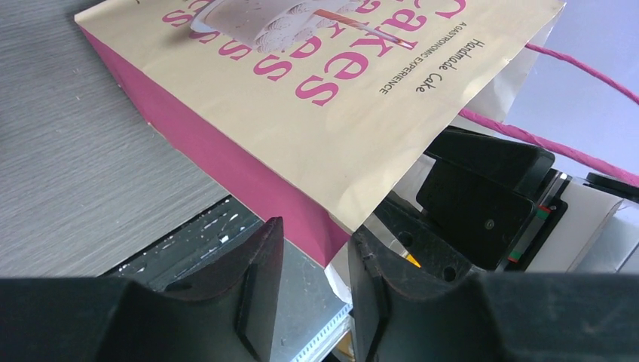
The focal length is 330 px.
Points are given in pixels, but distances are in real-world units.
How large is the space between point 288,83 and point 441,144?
0.092 m

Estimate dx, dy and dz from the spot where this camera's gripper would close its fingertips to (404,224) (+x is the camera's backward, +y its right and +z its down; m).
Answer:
(-0.042, 0.052, 0.006)

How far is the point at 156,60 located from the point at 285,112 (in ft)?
0.326

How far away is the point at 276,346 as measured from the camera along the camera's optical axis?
65.3 cm

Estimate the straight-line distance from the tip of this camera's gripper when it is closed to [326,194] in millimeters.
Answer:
31

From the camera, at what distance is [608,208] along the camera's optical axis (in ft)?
0.443

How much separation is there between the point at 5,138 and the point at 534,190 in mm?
366

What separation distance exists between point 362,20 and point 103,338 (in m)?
0.182

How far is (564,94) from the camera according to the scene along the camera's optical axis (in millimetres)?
592

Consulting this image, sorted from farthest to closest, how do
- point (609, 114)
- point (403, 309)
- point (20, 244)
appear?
point (609, 114) > point (20, 244) > point (403, 309)

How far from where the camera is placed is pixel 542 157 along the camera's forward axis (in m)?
0.146

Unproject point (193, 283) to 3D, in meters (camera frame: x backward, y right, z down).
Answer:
(-0.072, -0.028, 0.022)

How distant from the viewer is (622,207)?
0.422ft

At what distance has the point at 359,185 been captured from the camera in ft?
0.401

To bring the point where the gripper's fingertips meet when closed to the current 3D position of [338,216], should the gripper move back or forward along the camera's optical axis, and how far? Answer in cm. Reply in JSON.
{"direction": "back", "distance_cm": 3.1}

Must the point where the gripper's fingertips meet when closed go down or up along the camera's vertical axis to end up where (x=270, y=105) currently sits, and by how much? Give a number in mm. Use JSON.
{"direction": "up", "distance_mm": 54}

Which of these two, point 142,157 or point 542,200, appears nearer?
point 542,200

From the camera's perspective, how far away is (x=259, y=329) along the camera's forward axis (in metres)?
0.094

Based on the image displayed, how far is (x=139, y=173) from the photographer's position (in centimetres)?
34.0

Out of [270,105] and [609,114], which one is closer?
[270,105]

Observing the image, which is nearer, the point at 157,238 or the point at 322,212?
the point at 322,212

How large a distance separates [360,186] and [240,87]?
0.274 ft

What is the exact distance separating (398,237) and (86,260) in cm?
32.5

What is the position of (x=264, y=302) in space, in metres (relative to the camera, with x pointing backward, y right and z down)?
(-0.103, -0.017, 0.038)

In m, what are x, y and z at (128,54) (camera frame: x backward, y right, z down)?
(-0.198, -0.117, -0.079)

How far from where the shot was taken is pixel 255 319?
88 mm

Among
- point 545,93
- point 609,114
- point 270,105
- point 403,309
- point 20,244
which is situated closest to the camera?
point 403,309
